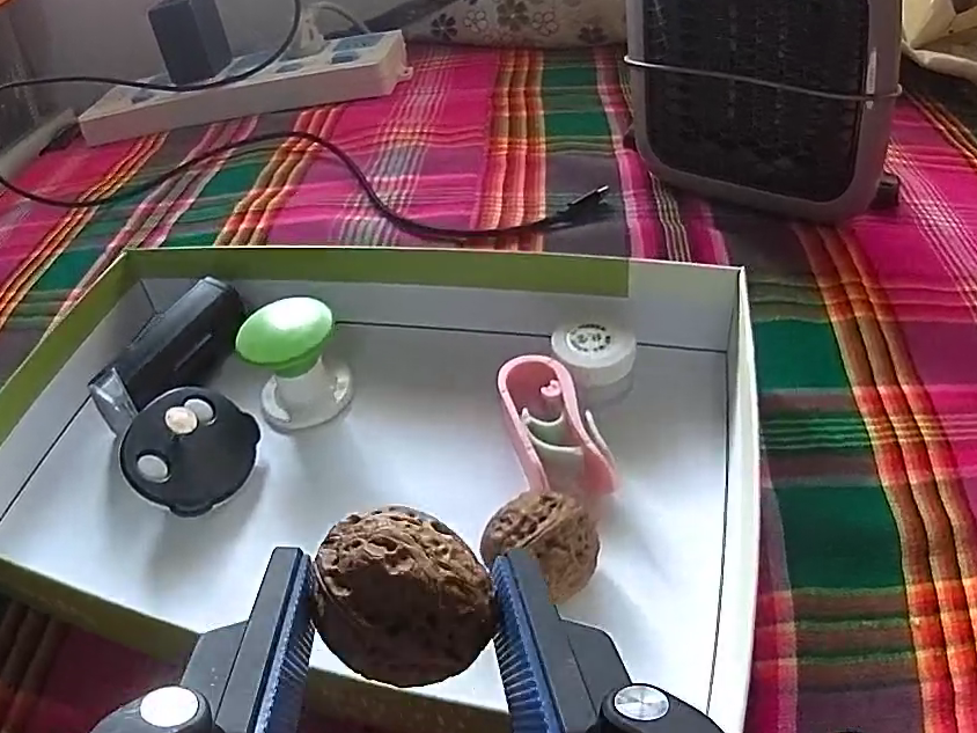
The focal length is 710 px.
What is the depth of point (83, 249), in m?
0.373
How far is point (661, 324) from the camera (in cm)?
22.3
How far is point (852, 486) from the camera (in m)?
0.178
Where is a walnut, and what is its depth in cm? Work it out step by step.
Location: (403, 593)
Opposite edges: (318, 599), (492, 592)
Size in pixels = sqrt((492 - 318)^2 + (599 - 592)^2) = 174 px
Actual size ≈ 2.7 cm
Depth = focal length * actual size / size in pixels = 710 * 2.7 / 174 = 11.0 cm
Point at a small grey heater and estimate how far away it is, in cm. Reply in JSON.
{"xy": [763, 17], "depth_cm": 21.9}
